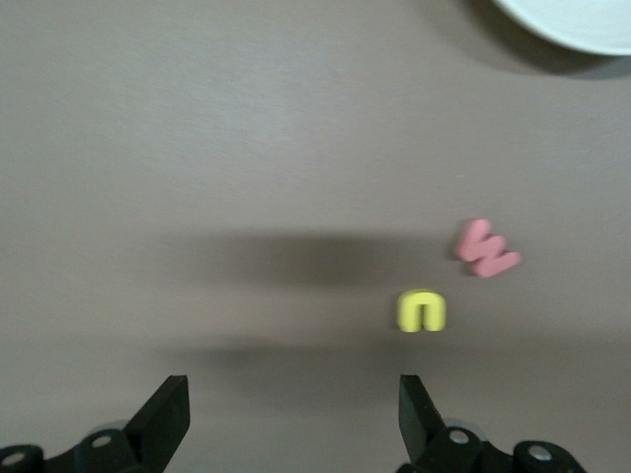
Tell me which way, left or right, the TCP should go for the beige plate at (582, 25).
right
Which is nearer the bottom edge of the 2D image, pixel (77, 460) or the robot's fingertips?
pixel (77, 460)
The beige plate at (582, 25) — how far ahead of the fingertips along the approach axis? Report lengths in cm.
3.8
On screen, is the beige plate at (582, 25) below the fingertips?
no
